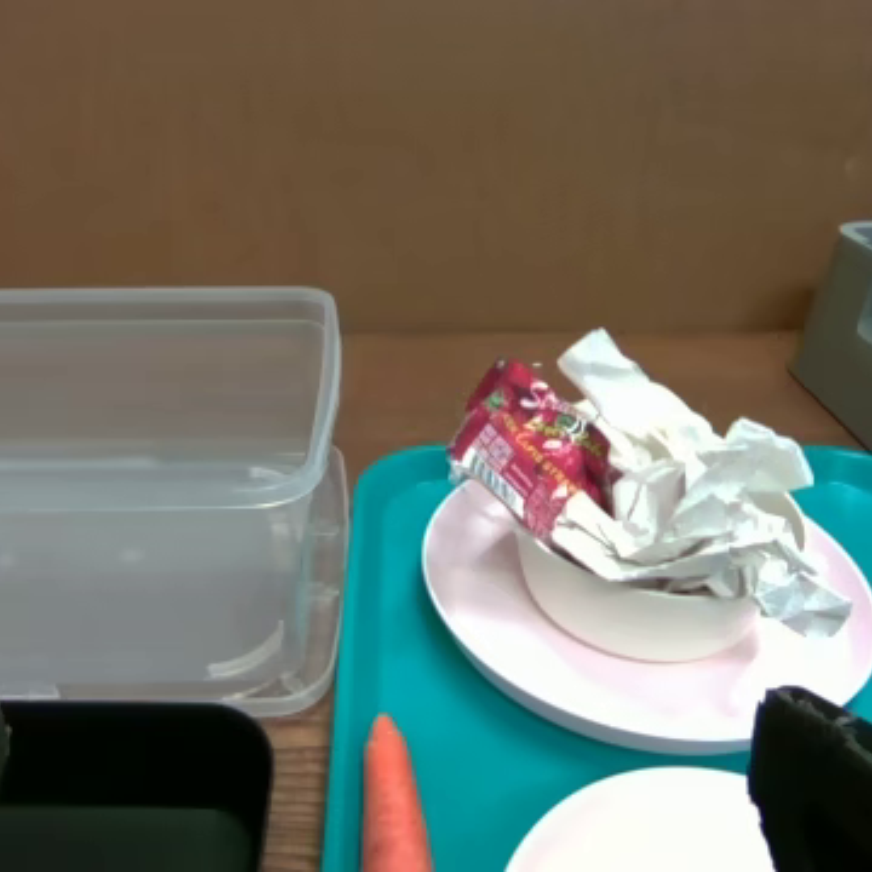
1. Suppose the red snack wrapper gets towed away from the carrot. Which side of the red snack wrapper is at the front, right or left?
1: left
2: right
2
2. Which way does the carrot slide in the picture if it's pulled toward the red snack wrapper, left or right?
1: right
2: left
1
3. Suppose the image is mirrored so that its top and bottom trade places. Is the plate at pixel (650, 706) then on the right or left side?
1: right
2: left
1
